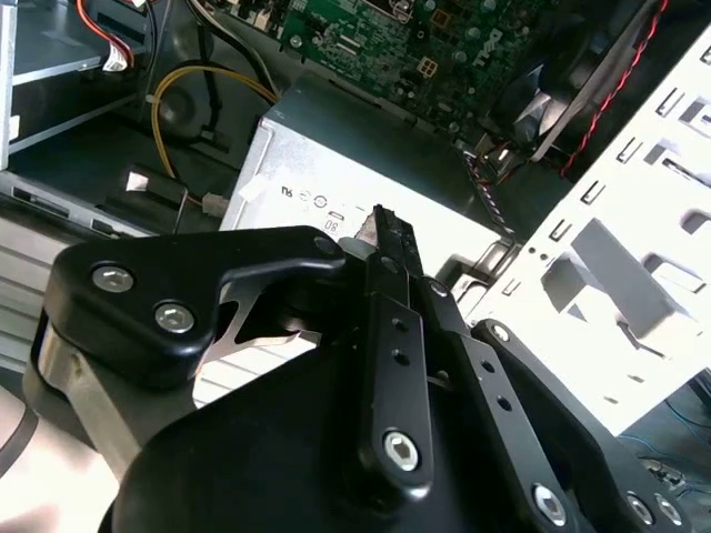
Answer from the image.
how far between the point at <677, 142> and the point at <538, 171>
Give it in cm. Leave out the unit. 18.6
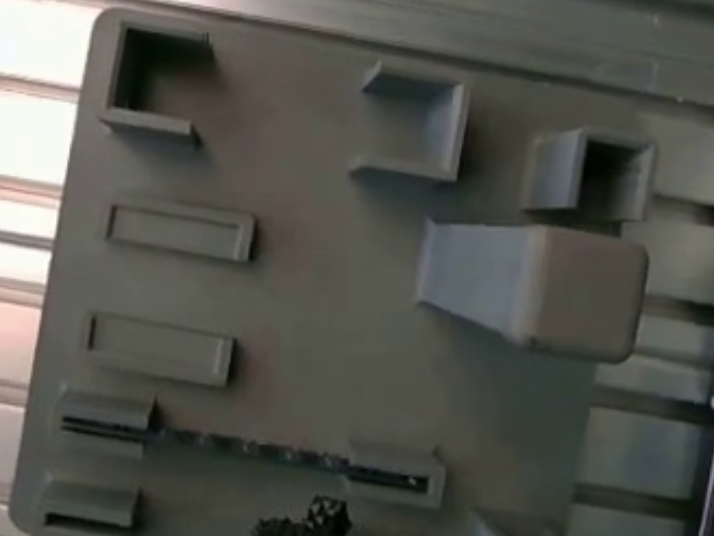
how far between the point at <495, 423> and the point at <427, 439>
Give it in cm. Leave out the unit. 2.7
